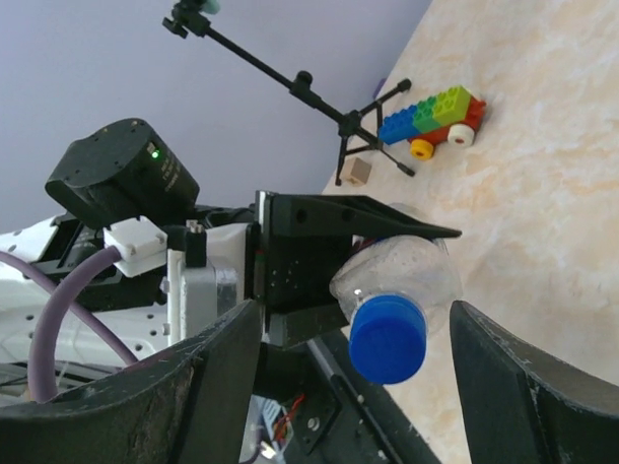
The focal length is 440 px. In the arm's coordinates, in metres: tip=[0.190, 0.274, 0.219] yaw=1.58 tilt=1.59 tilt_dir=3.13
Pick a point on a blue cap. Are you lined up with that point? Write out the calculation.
Blue cap: pixel (390, 324)
Spot straight below the gripper: (410, 333)
Gap right in the picture ≈ -0.004 m
Gap up in the picture ≈ 0.003 m
Picture right, in the arm's axes = (cos(yaw), sin(yaw)) = (cos(1.58), sin(1.58)) = (-0.009, 1.000)
Picture up, in the arm's axes = (-sin(yaw), cos(yaw)) = (-1.000, -0.009)
Move = gap right × picture right + gap up × picture up = -0.004 × (-0.009, 1.000) + 0.003 × (-1.000, -0.009) = (-0.003, -0.004) m
Target = tip + move = (0.190, 0.274) + (-0.003, -0.004) = (0.187, 0.270) m
Length of the move = √((-0.003)² + (-0.004)²) = 0.005 m
Lined up (within 0.02 m)? 0.005 < 0.02, so yes
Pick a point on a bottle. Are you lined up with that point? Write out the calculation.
Bottle: pixel (395, 283)
Spot straight below the gripper: (410, 333)
Gap right in the picture ≈ -0.033 m
Gap up in the picture ≈ 0.056 m
Picture right, in the arm's axes = (cos(yaw), sin(yaw)) = (cos(1.58), sin(1.58)) = (-0.009, 1.000)
Picture up, in the arm's axes = (-sin(yaw), cos(yaw)) = (-1.000, -0.009)
Move = gap right × picture right + gap up × picture up = -0.033 × (-0.009, 1.000) + 0.056 × (-1.000, -0.009) = (-0.056, -0.034) m
Target = tip + move = (0.190, 0.274) + (-0.056, -0.034) = (0.134, 0.240) m
Length of the move = √((-0.056)² + (-0.034)²) = 0.066 m
Lined up (within 0.02 m)? 0.066 ≥ 0.02, so no
